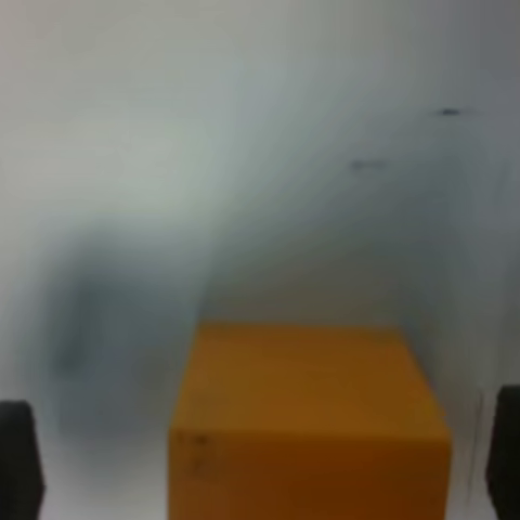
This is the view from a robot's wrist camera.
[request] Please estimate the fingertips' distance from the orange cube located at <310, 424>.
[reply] 2.5 cm.
